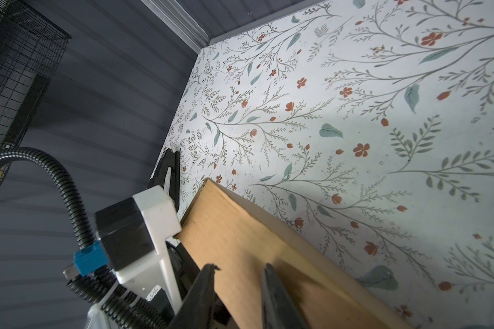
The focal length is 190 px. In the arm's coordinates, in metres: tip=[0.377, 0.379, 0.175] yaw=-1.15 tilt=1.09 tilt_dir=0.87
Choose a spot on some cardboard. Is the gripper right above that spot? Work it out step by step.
Cardboard: at (231, 235)
Where the gripper would land: (244, 274)
Error right in the image ≈ -0.009 m
Error up in the image ≈ 0.018 m
Image right, in the arm's axes = (cos(yaw), sin(yaw)) = (cos(-1.15), sin(-1.15)) = (0.408, -0.913)
Image up, in the arm's axes = (-sin(yaw), cos(yaw)) = (0.913, 0.408)
Move = error right × image right + error up × image up = -0.009 × (0.408, -0.913) + 0.018 × (0.913, 0.408) = (0.013, 0.016) m
Target = tip + move = (0.377, 0.379) + (0.013, 0.016) = (0.390, 0.395) m
Length of the move = √(0.013² + 0.016²) = 0.021 m
Lined up (within 0.02 m)? 0.021 ≥ 0.02, so no
